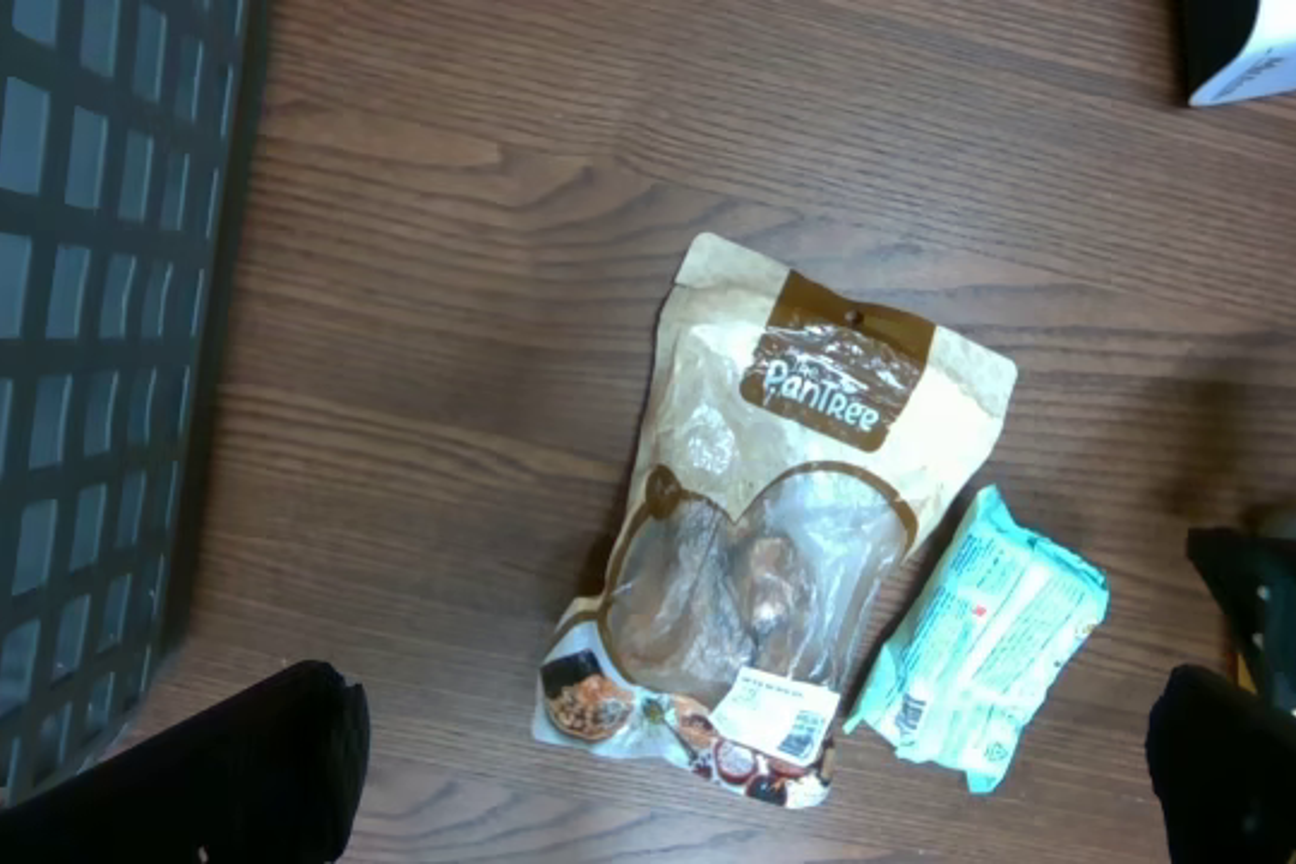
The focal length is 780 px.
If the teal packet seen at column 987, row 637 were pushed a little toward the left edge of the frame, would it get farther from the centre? No
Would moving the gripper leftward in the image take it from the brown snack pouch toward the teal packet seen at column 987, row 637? No
